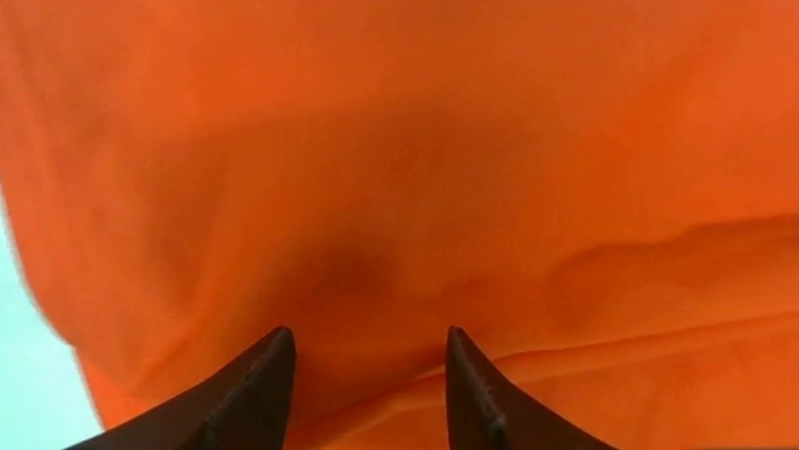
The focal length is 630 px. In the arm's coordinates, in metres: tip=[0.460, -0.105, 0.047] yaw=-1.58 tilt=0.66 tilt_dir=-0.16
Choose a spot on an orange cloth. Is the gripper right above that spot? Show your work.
Orange cloth: pixel (577, 120)
Spot straight below the gripper: (359, 311)
Offset right in the picture ≈ 0.059 m
Offset up in the picture ≈ 0.050 m
Picture right, in the arm's axes = (cos(yaw), sin(yaw)) = (cos(-1.58), sin(-1.58)) = (-0.009, -1.000)
Picture up, in the arm's axes = (-sin(yaw), cos(yaw)) = (1.000, -0.009)
Move = offset right · picture right + offset up · picture up = 0.059 · (-0.009, -1.000) + 0.050 · (1.000, -0.009) = (0.049, -0.059) m
Goal = tip + move = (0.460, -0.105) + (0.049, -0.059) = (0.509, -0.164) m
Distance to move = √(0.049² + (-0.059)²) = 0.077 m
Lined up (within 0.02 m)? 0.077 ≥ 0.02, so no
